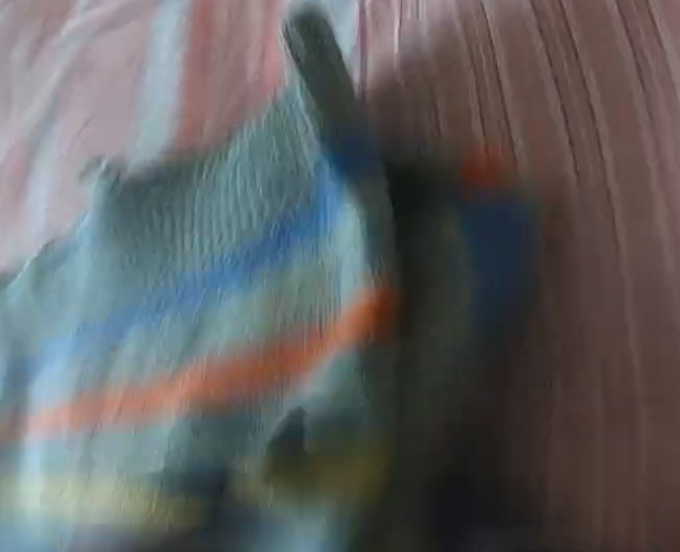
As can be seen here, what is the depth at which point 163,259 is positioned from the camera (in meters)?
0.17

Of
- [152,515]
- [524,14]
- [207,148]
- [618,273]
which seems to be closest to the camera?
[618,273]

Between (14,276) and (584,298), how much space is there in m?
0.25

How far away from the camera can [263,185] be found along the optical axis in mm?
148

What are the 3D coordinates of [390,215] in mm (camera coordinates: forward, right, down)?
(116, 9, -11)

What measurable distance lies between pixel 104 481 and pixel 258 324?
7.5cm

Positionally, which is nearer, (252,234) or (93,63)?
(252,234)

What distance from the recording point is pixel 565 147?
4.13 inches

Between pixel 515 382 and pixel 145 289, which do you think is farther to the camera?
pixel 145 289

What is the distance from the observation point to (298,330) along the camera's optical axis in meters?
0.13

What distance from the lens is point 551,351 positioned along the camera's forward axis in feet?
0.33

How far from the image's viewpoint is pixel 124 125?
233mm

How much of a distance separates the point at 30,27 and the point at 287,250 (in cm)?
38.0

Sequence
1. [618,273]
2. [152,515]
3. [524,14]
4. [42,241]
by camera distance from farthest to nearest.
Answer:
1. [42,241]
2. [152,515]
3. [524,14]
4. [618,273]

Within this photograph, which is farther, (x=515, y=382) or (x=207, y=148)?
(x=207, y=148)

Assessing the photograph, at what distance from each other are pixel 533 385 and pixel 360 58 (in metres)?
0.09

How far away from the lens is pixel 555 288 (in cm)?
10.2

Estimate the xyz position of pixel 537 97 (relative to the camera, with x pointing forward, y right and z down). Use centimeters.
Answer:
(11.0, 3.6, -3.2)

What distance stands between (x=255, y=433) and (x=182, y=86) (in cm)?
13.0

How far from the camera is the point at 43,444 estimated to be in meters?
0.20

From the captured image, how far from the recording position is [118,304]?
0.18m

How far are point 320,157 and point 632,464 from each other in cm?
8.4

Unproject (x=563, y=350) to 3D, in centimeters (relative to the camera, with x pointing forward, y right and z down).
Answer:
(9.9, 3.6, 1.2)
